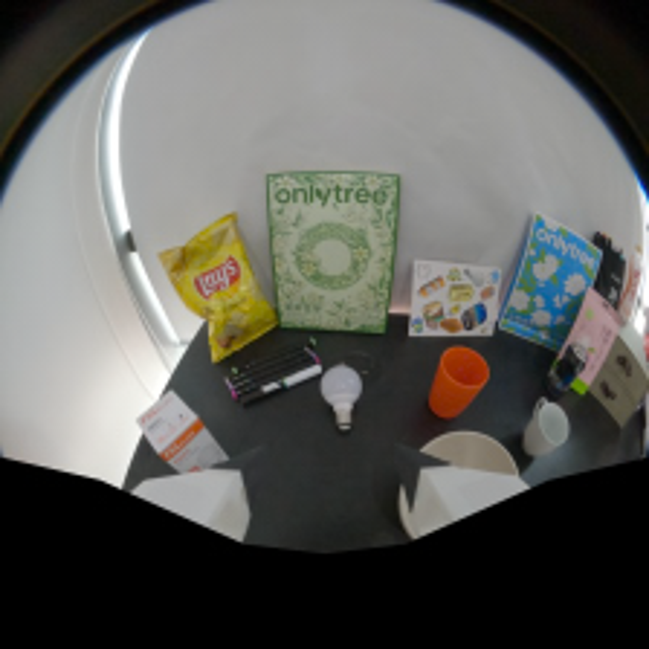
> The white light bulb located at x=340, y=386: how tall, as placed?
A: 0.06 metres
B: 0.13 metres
A: 0.06 metres
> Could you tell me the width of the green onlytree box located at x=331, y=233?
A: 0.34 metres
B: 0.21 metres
B: 0.21 metres
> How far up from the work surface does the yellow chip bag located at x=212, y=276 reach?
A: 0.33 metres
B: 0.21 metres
B: 0.21 metres
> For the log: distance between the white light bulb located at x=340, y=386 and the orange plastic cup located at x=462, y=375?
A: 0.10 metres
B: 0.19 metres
B: 0.19 metres
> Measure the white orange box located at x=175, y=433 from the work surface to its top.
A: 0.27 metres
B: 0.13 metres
B: 0.13 metres
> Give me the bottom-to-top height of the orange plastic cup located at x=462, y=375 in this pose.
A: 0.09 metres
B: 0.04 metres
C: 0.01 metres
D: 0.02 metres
A: 0.09 metres
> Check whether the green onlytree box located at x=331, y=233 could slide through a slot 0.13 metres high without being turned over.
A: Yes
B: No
B: No
